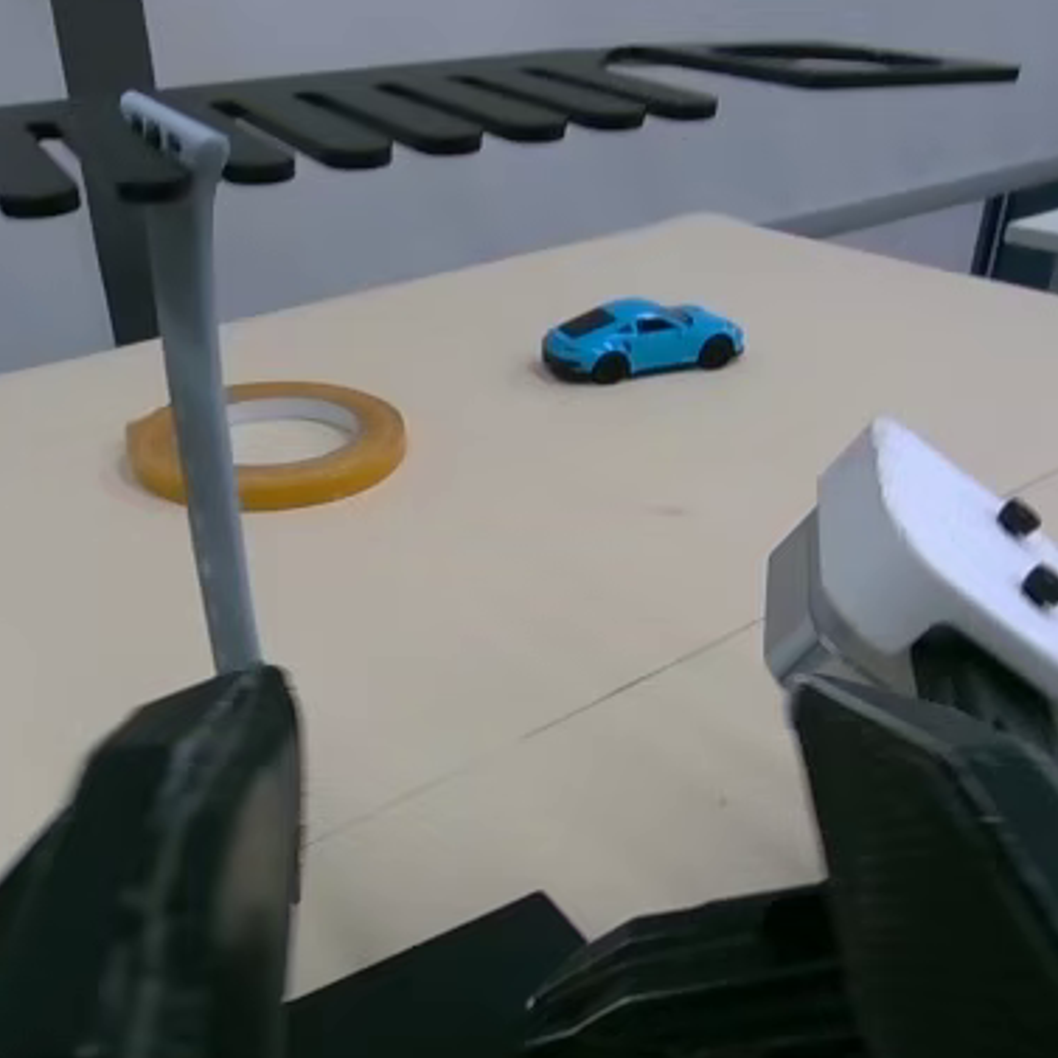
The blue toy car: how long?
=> around 9.8 cm
